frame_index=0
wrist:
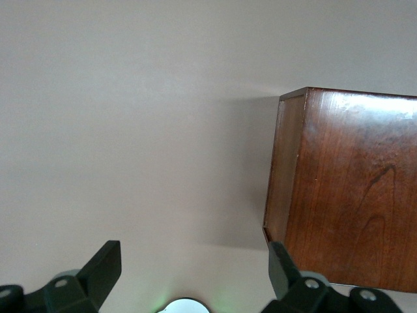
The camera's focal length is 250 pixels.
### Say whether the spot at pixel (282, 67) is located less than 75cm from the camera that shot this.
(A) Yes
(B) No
A

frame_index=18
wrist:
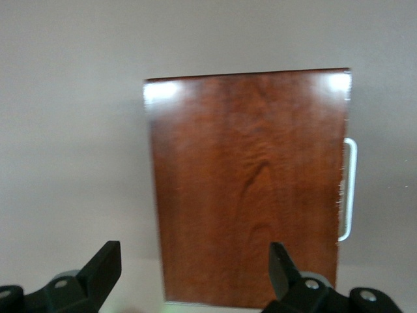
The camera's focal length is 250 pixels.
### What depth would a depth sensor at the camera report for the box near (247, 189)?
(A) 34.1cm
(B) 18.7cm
A

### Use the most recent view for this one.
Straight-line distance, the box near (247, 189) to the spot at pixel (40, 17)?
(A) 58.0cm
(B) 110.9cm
A

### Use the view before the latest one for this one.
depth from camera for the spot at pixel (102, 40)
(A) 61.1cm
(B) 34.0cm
A

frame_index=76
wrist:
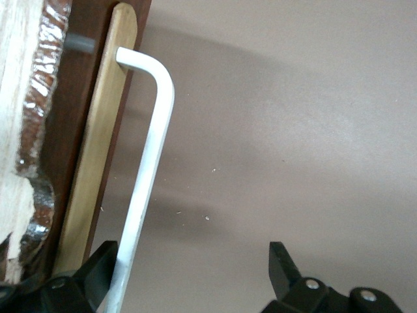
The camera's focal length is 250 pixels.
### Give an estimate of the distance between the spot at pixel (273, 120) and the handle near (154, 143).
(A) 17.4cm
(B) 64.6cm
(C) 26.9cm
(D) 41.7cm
A

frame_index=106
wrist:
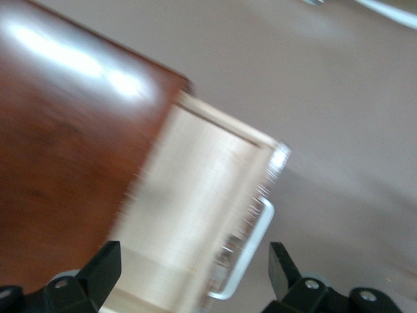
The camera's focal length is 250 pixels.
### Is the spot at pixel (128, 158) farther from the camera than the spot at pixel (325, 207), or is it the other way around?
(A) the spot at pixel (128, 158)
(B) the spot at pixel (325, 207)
B

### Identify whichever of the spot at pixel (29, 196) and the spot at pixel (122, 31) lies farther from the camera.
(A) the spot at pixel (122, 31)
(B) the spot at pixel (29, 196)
A

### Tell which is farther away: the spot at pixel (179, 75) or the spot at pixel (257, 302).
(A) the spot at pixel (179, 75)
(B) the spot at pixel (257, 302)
B

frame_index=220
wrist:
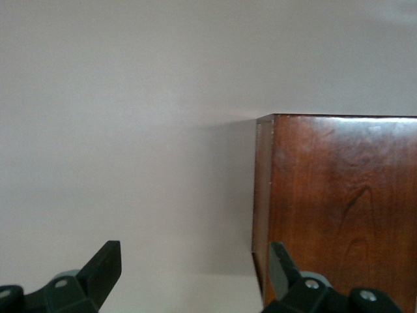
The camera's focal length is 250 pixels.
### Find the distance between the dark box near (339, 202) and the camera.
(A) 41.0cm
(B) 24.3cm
A

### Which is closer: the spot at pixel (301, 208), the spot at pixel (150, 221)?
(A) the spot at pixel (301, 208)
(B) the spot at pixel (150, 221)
A

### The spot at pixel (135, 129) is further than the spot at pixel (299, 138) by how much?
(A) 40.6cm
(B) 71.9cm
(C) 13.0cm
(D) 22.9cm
D

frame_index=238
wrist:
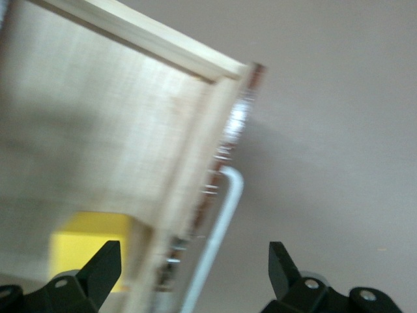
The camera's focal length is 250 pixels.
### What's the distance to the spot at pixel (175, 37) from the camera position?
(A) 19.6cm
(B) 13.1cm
A

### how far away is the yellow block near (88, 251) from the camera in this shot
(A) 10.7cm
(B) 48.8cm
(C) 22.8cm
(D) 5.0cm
C

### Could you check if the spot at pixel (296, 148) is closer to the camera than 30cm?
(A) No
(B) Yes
A

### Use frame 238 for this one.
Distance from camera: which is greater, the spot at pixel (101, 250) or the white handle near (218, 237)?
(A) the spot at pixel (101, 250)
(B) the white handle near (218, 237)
B

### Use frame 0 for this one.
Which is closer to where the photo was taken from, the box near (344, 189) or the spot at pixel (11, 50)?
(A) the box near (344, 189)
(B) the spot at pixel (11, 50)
A

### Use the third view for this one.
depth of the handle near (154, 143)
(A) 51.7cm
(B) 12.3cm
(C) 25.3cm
B

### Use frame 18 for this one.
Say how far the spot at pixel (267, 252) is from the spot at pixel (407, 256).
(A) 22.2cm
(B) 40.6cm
B

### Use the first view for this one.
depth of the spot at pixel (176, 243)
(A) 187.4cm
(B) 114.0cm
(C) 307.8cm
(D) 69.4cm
D

